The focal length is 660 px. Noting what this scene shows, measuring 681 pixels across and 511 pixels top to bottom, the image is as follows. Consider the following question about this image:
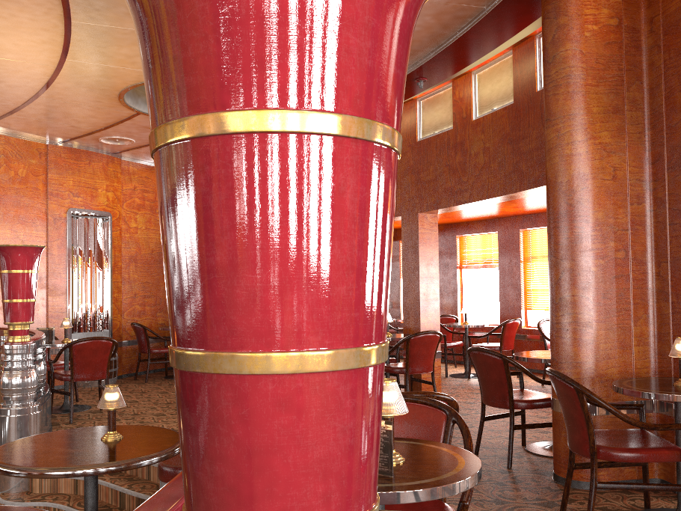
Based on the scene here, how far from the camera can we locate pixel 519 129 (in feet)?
18.7

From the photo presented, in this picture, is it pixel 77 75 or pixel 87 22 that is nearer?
pixel 87 22

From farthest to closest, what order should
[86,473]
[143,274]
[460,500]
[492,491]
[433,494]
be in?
[143,274] > [492,491] > [86,473] > [460,500] > [433,494]

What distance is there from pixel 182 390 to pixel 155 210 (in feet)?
32.7

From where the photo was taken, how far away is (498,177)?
19.7 feet

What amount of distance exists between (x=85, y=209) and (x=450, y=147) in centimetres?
505

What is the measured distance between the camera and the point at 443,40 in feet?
17.4

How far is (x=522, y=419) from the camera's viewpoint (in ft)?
16.8

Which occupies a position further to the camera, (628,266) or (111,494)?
(111,494)

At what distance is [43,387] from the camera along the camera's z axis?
5.99 meters

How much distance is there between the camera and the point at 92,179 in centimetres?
906

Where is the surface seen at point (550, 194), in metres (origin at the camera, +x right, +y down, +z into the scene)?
(1.35, -0.39, 4.25)

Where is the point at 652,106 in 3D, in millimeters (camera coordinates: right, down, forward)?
(1947, -929, 4140)

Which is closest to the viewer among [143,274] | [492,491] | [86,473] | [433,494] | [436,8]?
[433,494]

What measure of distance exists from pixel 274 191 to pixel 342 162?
7cm

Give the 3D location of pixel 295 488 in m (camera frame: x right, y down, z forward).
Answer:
(-0.04, 0.22, 0.64)

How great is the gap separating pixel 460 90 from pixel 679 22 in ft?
9.24

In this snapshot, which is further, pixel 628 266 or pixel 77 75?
pixel 77 75

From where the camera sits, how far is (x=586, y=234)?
408cm

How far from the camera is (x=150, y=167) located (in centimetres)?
1017

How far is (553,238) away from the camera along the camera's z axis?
13.8 feet

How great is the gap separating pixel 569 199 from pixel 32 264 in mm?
4023

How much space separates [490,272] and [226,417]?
986 centimetres
